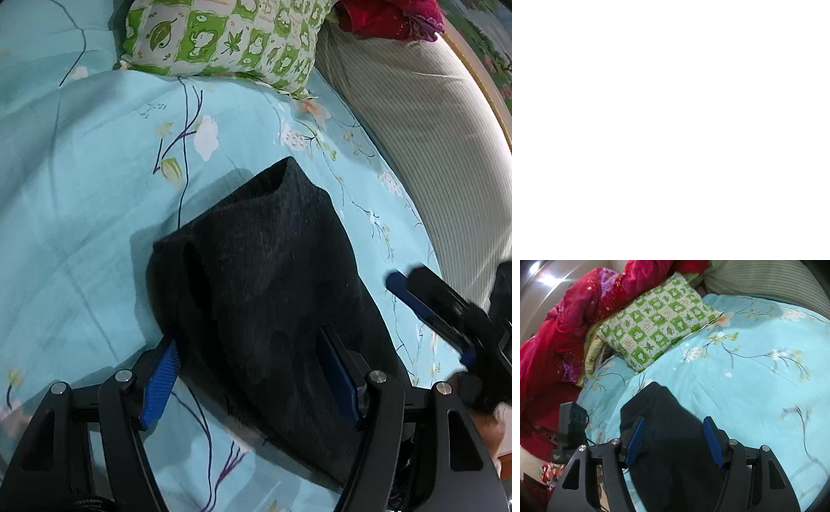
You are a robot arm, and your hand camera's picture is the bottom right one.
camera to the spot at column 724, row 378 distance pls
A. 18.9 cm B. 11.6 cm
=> A
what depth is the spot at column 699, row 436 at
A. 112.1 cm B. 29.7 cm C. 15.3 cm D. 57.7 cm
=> C
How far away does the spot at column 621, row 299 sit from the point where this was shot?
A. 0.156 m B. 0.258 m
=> B
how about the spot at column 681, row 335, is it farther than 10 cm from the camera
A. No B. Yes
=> B
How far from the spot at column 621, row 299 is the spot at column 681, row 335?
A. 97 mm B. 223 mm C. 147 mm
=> B
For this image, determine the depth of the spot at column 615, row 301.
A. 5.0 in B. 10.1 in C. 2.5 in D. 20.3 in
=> B
